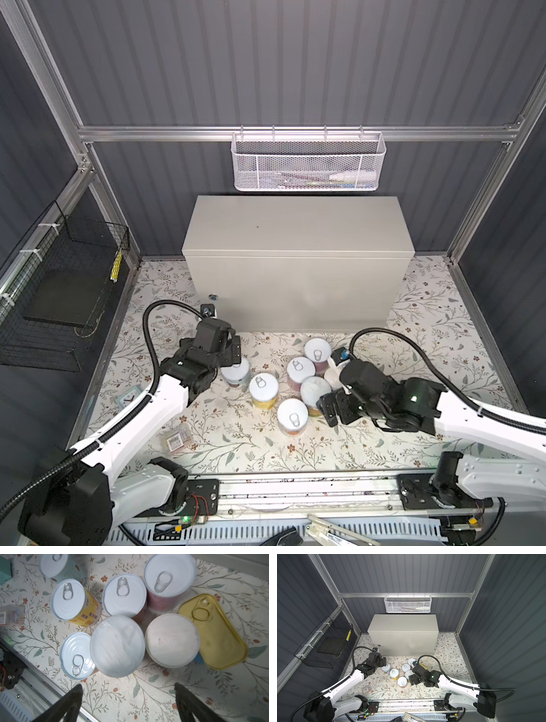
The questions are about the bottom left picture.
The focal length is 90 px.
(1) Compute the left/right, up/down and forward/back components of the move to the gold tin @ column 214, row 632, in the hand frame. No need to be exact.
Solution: Right: 121 millimetres, up: 31 millimetres, forward: 58 millimetres
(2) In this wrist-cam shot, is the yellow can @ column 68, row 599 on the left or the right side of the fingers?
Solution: Left
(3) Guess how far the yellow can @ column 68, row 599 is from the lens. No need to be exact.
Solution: 176 millimetres
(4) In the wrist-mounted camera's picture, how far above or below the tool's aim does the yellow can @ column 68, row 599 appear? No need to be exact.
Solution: Up: 65 millimetres
